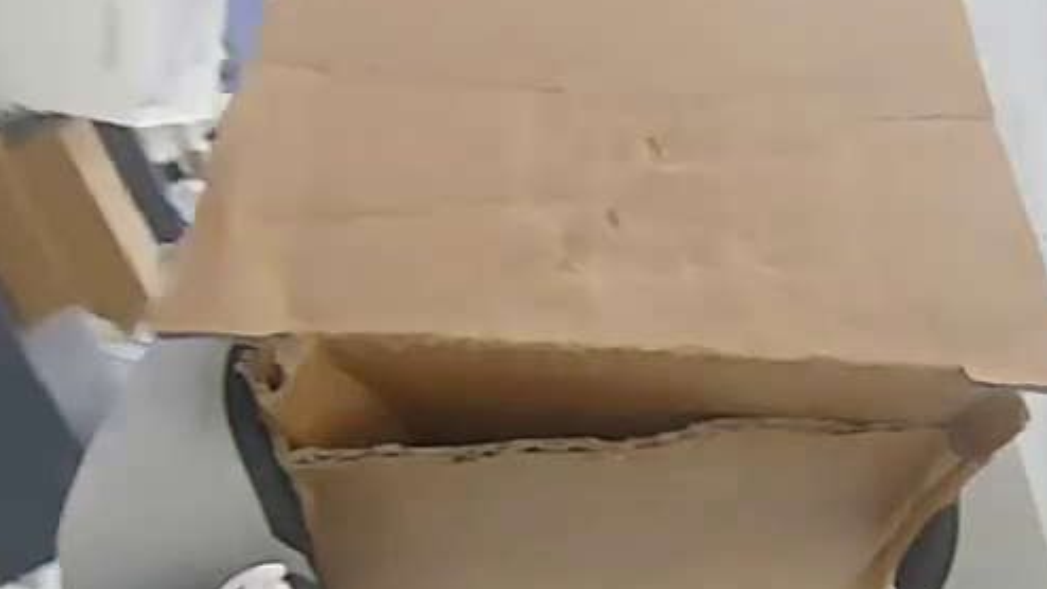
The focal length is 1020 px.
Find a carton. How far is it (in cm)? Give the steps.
Pixel: (619, 210)
Edges: (170, 264), (1043, 264)
Size in pixels = 1043 - 170 = 873 px
True size ≈ 8.4 cm
Distance = focal length * true size / size in pixels = 1020 * 8.4 / 873 = 9.8 cm
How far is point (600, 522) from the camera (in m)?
0.112
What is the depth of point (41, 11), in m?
1.083
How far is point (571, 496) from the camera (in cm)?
10.7
